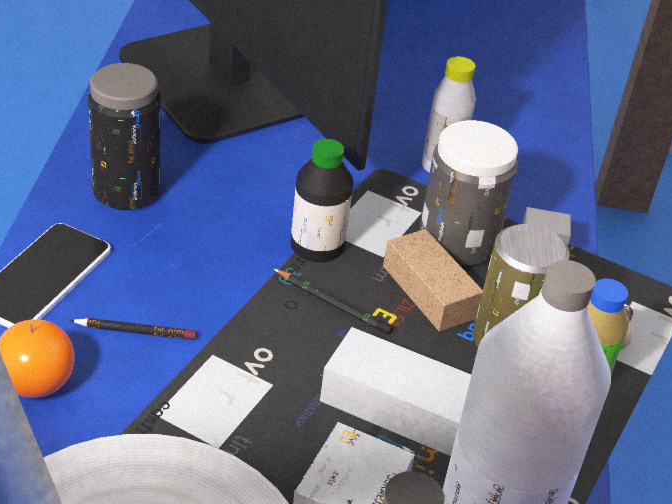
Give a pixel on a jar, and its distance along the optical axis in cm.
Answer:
[469, 189], 113.7 cm

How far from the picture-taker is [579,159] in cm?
136.9

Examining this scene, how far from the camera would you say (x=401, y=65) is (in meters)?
1.487

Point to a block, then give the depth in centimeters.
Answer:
(396, 389), 101.2 centimeters

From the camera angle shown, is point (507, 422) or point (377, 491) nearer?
point (507, 422)

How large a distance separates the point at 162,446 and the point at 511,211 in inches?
19.59

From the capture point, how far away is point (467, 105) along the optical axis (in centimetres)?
126.3

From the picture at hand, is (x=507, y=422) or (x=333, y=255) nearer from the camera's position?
(x=507, y=422)

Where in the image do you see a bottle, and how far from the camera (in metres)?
(322, 204), 1.142 metres

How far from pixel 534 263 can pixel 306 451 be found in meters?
0.254

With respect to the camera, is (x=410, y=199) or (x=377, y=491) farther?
(x=410, y=199)

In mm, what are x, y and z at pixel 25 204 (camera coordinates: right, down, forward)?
(-321, -49, 1215)

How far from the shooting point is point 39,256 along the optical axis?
1.146m

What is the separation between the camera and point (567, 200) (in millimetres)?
1308

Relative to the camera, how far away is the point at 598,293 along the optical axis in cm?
103.3

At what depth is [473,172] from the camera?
3.700 ft

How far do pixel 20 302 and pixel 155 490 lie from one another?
25.3 centimetres

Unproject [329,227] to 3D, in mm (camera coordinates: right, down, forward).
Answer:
(-6, -24, 1162)

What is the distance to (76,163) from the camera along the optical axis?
50.20 inches

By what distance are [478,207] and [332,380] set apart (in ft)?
0.795
